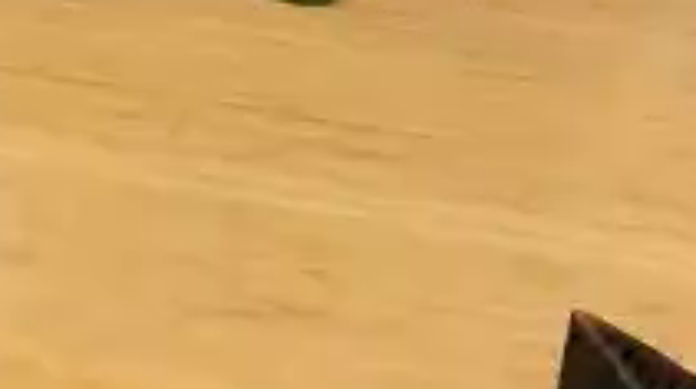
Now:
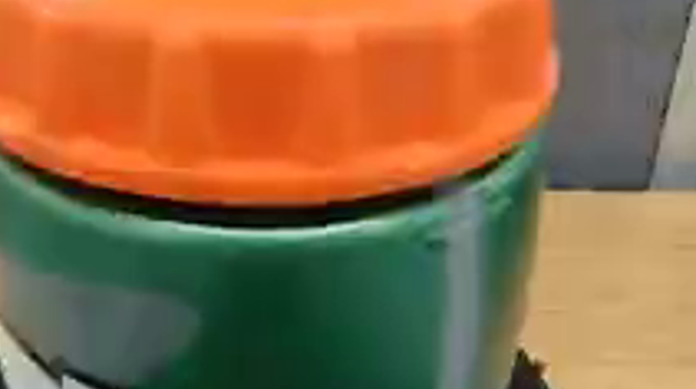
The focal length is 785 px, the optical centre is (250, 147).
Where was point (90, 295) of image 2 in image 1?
moved
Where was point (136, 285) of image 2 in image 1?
moved
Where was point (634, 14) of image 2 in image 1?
out of view
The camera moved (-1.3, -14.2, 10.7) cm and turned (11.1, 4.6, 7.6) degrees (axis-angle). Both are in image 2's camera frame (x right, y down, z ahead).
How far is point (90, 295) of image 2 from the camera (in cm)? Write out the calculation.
Match in image 1: it moved, so can't triangulate
Estimated depth ≈ 7.7 cm
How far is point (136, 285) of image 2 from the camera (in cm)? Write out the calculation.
Match in image 1: it moved, so can't triangulate
Estimated depth ≈ 7.5 cm
